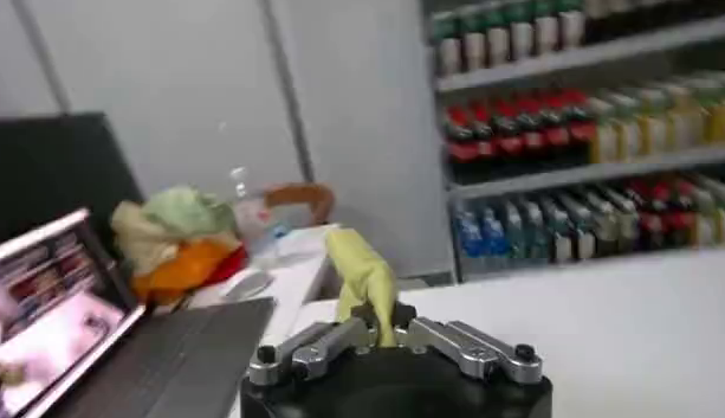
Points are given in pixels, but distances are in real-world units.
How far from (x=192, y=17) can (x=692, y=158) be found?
201.9 cm

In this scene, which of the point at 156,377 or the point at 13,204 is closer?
the point at 156,377

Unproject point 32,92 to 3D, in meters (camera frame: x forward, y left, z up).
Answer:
(2.009, 1.715, 0.602)

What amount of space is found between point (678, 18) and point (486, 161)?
26.01 inches

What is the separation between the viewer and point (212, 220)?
2.858 ft

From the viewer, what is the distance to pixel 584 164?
4.143ft

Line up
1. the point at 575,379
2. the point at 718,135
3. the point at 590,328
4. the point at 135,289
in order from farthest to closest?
the point at 718,135, the point at 135,289, the point at 590,328, the point at 575,379

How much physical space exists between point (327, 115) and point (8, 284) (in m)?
1.478

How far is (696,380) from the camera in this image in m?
0.386

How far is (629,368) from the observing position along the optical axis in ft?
1.358

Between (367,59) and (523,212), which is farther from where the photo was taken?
(367,59)

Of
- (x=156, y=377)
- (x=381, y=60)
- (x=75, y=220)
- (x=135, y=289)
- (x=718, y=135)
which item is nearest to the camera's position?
(x=156, y=377)

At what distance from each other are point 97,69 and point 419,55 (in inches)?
62.17

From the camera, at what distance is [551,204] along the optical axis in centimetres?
140.1

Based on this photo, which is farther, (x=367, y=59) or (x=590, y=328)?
(x=367, y=59)

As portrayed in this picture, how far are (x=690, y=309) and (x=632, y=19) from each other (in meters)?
1.031

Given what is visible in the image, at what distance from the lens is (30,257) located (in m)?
0.558

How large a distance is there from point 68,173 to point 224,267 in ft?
1.199

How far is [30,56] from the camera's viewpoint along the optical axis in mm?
1940

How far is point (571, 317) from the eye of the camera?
508mm

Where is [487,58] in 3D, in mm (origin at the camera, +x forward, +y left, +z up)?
(1226, -391, 469)

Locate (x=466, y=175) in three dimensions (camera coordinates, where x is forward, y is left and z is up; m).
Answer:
(1.349, -0.358, 0.114)

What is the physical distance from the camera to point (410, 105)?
1.775m
